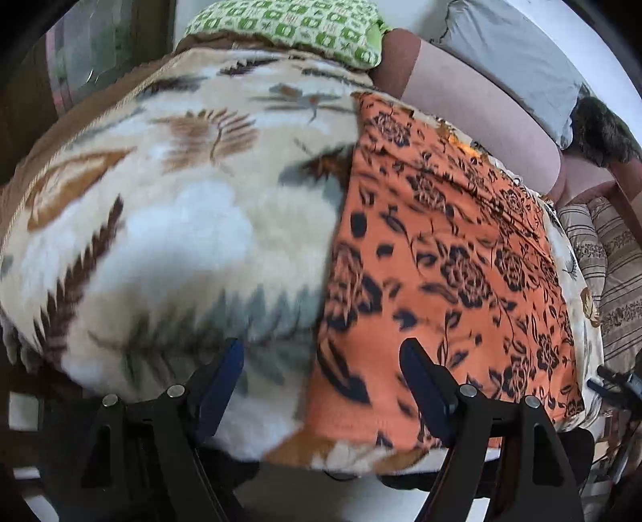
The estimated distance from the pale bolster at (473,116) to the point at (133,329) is 32.3 in.
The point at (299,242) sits 7.5 in from the camera.
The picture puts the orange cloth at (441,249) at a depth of 9.1 in.
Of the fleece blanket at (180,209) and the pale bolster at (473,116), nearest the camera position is the fleece blanket.
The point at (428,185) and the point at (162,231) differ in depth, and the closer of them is the point at (162,231).
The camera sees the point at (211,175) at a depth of 7.7 in.
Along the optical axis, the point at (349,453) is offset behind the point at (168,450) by 4.1 in.
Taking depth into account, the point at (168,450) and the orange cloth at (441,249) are 10.2 in apart.
